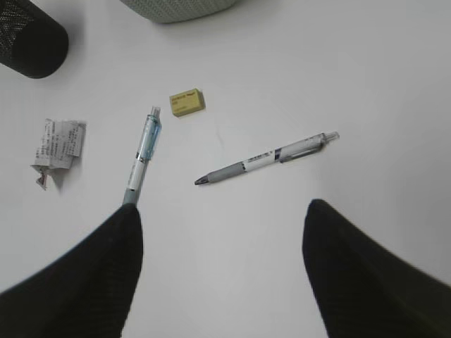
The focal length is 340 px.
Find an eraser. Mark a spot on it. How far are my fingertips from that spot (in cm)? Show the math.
Where the fingertips would meet: pixel (223, 228), depth ≈ 12.1 cm
Eraser: pixel (187, 102), depth ≈ 36.1 cm
Ahead = object depth - fingertip depth = 36.1 - 12.1 = 24.0 cm
Right of the fingertips ≈ -4.0 cm
Down from the fingertips ≈ -8.1 cm
Distance = sqrt(ahead^2 + right^2 + down^2) = sqrt(24.0^2 + (-4.0)^2 + (-8.1)^2) = 25.6 cm
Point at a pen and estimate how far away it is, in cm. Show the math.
Pixel: (306, 147)
Edges: (198, 185), (339, 135)
Size in pixels = sqrt((339 - 198)^2 + (185 - 135)^2) = 150 px
True size ≈ 14.6 cm
Distance = focal length * true size / size in pixels = 340 * 14.6 / 150 = 33.1 cm
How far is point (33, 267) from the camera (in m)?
0.382
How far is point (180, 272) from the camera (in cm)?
34.2
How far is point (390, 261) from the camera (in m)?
0.081
